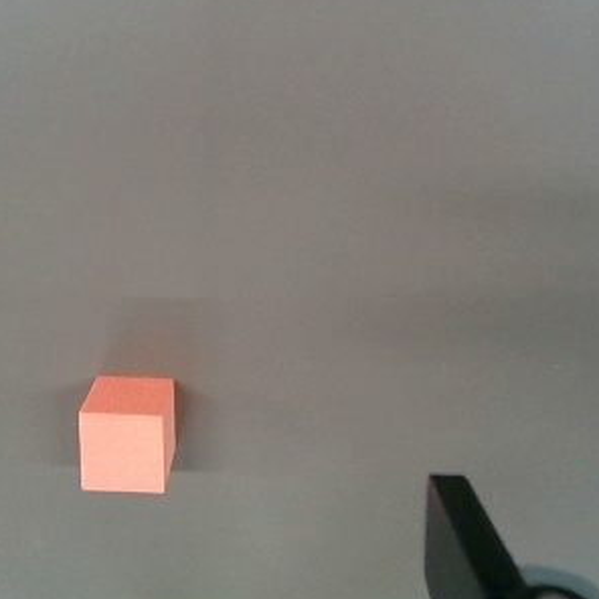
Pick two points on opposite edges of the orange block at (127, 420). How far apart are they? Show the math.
Real size ≈ 8.2 cm
Edge pixels: (127, 377), (127, 490)
Size in pixels = 490 - 377 = 113 px
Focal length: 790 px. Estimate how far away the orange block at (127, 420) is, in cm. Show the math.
Distance from the camera = focal length * real size / size in pixels = 790 * 8.2 / 113 = 57.3 cm
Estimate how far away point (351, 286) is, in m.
0.582
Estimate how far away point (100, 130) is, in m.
0.556
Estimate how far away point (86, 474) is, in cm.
56.5
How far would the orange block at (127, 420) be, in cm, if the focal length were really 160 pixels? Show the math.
Distance from the camera = focal length * real size / size in pixels = 160 * 8.2 / 113 = 11.6 cm
